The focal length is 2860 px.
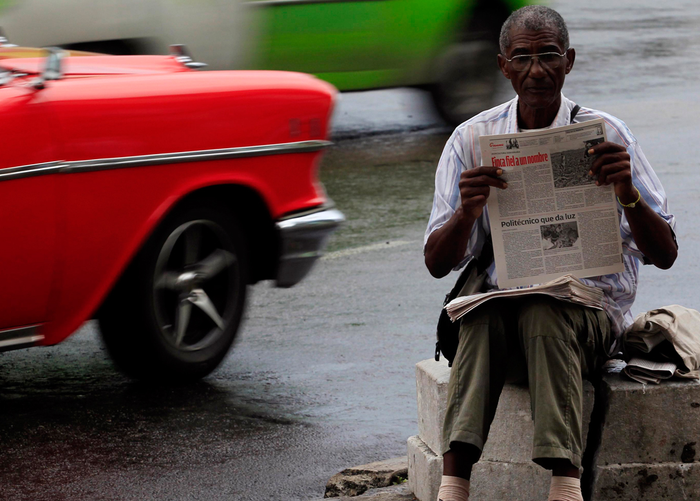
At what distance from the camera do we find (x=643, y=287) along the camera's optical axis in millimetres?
14214

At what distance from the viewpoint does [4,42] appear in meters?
12.7

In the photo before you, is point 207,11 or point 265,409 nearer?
point 265,409

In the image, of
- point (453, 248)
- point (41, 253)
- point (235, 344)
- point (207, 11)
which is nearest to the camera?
point (453, 248)

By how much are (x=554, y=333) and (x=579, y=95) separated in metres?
18.3

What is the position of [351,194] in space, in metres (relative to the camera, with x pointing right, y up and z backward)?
(0.01, 0.37, -18.85)

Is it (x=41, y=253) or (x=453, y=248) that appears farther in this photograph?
(x=41, y=253)

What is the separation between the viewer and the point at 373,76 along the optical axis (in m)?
21.0

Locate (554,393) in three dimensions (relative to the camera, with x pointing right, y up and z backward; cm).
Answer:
(54, -38, -750)

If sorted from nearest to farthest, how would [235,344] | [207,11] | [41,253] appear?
[41,253] → [235,344] → [207,11]

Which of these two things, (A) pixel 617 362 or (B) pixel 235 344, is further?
(B) pixel 235 344

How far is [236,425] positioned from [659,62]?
61.6 ft

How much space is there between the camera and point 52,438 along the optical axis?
10382 millimetres

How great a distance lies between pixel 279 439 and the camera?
1048 cm

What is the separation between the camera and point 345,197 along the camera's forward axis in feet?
61.3

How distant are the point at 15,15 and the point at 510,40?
10.5 m

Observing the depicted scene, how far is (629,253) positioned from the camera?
8123 millimetres

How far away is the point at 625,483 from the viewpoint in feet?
26.1

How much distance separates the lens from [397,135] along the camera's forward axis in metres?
23.0

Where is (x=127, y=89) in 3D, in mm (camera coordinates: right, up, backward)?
(-842, 607, -10819)

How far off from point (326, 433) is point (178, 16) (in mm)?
9056

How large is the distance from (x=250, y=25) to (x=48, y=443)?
9.70 meters

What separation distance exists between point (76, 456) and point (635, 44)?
2173 centimetres
